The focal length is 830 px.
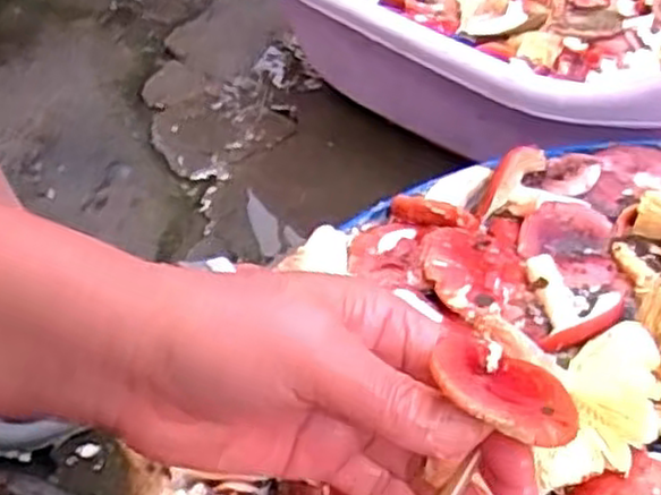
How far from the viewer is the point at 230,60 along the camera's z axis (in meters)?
1.090

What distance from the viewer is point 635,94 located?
615 mm

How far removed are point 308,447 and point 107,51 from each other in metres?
0.929

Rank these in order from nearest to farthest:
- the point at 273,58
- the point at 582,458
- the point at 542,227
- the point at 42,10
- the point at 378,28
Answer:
the point at 582,458, the point at 542,227, the point at 378,28, the point at 273,58, the point at 42,10

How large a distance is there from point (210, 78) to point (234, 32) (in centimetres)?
11.9

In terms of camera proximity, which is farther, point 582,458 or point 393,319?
point 582,458

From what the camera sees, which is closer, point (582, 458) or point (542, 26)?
point (582, 458)

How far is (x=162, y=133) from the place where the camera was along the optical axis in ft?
3.280

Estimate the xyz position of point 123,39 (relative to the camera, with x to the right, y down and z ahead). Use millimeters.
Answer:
(-283, -288, 1167)

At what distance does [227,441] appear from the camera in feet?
1.021

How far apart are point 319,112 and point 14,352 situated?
2.380ft

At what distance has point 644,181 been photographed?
0.549 m

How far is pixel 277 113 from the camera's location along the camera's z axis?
100.0 centimetres

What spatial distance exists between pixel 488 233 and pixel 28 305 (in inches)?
12.14

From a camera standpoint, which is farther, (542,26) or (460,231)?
(542,26)

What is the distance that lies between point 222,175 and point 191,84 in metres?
0.196

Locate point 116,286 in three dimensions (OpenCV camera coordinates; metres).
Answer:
(-0.071, 0.012, 0.291)

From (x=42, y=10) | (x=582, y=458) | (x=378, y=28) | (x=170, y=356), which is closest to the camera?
(x=170, y=356)

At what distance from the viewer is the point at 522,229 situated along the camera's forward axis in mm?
529

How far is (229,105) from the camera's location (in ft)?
3.364

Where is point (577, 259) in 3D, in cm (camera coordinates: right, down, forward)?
(15.3, 0.8, 50.2)

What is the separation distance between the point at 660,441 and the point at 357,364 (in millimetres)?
212

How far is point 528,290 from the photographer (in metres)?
0.483
